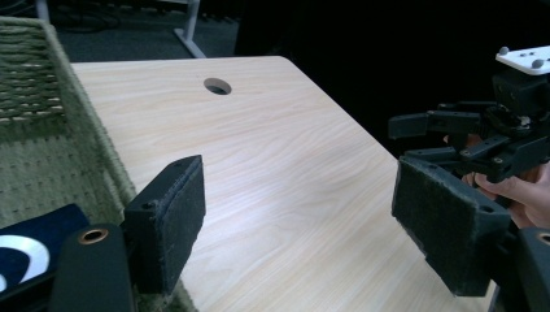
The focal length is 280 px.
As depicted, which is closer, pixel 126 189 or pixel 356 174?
pixel 126 189

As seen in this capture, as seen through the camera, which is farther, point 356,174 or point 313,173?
point 356,174

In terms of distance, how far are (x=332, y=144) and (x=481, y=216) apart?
44.6 centimetres

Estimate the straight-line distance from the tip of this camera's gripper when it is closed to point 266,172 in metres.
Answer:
0.287

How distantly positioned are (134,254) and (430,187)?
0.082 metres

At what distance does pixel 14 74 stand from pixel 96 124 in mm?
156

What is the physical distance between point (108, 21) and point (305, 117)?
70.59 inches

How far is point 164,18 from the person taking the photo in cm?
201.1

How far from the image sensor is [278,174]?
1.331ft

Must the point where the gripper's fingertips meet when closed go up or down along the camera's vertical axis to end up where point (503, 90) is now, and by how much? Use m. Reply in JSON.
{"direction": "up", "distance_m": 0.066}

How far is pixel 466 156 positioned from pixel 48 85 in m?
0.411

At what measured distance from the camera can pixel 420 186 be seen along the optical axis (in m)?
0.088

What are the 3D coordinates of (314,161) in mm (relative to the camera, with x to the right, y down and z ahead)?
(63, 9, 456)

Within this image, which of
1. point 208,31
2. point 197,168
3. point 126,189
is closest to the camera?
point 197,168

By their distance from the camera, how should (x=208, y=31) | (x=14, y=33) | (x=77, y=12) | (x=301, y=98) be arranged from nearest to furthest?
(x=14, y=33)
(x=301, y=98)
(x=77, y=12)
(x=208, y=31)

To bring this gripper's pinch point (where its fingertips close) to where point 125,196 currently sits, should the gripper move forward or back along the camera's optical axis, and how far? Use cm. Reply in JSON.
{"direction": "forward", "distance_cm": 5.9}

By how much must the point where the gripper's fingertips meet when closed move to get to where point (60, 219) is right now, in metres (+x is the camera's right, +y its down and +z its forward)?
(-0.172, 0.040, 0.097)

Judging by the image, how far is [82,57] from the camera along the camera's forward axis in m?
1.430

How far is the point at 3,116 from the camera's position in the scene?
0.291 metres

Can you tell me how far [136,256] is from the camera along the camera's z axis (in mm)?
66

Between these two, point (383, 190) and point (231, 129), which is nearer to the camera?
point (231, 129)

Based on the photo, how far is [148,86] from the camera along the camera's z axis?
1.407 feet

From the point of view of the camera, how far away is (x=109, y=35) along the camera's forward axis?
1636 millimetres

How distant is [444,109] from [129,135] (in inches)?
14.78

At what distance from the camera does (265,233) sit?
332 mm

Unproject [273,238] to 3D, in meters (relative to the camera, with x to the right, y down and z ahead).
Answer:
(-0.003, 0.096, 0.330)

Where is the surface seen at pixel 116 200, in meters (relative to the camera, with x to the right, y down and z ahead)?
(-0.122, 0.034, 0.215)
